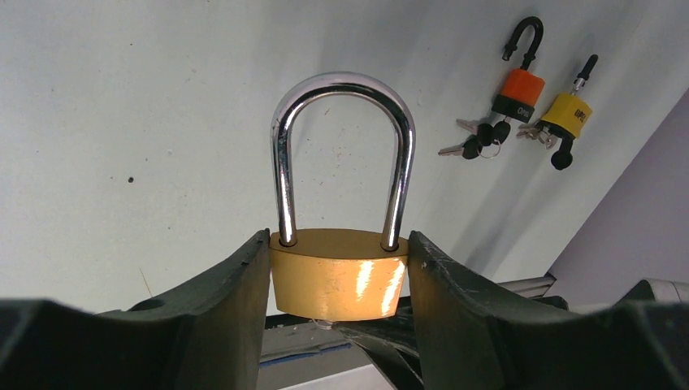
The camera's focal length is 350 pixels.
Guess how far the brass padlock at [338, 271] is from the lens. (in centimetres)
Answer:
13.6 centimetres
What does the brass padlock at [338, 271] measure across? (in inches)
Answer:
1.9 inches
